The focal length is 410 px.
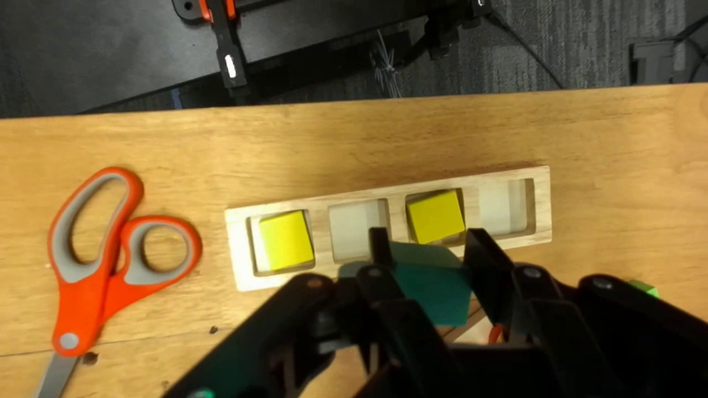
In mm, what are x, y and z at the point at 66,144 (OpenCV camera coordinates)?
(-172, -34, 241)

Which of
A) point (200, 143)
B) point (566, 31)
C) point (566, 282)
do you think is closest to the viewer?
point (200, 143)

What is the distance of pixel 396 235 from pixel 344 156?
2.42 inches

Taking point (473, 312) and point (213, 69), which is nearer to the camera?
point (473, 312)

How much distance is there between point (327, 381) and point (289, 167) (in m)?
0.150

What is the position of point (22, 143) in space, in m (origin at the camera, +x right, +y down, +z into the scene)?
(-0.195, -0.034, 0.238)

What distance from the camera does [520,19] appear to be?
1196mm

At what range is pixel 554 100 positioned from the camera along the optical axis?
0.930 feet

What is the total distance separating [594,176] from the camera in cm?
29.5

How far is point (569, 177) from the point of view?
0.958 ft

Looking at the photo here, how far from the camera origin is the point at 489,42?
1.190 m

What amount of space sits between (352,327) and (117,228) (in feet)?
0.617

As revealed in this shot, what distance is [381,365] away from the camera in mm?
100

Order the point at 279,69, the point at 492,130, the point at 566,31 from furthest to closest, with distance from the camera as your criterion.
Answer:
the point at 566,31 > the point at 279,69 > the point at 492,130

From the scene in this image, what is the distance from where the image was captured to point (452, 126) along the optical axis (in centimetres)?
27.4

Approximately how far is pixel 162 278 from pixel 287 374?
18.1 centimetres

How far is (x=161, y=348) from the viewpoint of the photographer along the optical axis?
0.263 metres

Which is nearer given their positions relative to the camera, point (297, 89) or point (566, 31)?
point (297, 89)

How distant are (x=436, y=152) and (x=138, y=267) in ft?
0.665

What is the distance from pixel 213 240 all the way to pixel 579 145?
26.1cm

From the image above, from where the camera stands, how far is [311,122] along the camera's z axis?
26.0cm

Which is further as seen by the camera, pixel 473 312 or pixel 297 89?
pixel 297 89

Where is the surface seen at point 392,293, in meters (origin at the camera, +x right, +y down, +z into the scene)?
(0.010, 0.026, 0.114)
